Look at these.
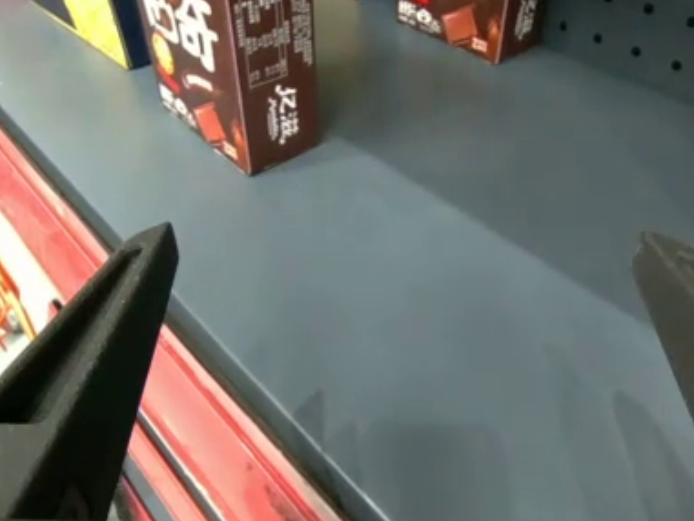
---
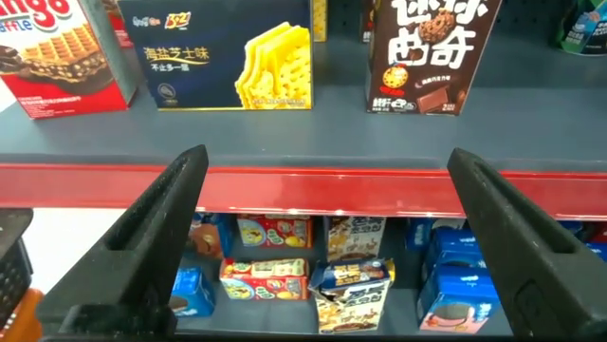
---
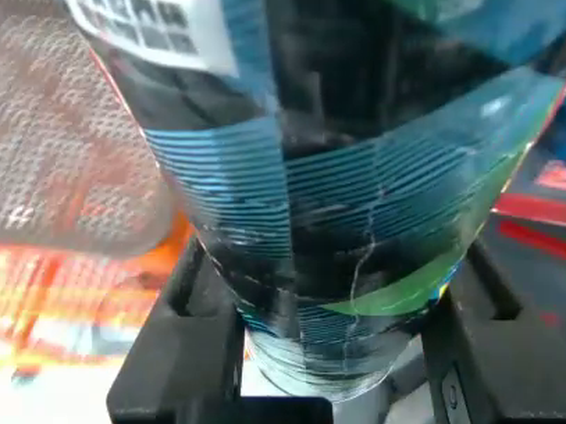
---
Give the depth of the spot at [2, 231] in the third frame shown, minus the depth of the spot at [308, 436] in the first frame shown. 22.6 centimeters
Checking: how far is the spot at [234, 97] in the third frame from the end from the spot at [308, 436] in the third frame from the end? 16.3 centimeters
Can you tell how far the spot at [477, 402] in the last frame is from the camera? 6.9 centimeters
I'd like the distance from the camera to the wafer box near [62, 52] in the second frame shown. 27.8 centimeters
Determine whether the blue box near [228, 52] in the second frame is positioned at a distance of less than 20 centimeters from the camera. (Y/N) N
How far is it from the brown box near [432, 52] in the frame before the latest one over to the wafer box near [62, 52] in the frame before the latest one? 33.0 centimeters
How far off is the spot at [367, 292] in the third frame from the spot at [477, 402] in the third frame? 2.5 centimeters
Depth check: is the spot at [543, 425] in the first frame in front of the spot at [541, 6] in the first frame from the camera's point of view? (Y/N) Y
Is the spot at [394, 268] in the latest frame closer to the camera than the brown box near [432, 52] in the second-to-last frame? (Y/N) Y
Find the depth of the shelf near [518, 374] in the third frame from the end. 21.1 centimeters
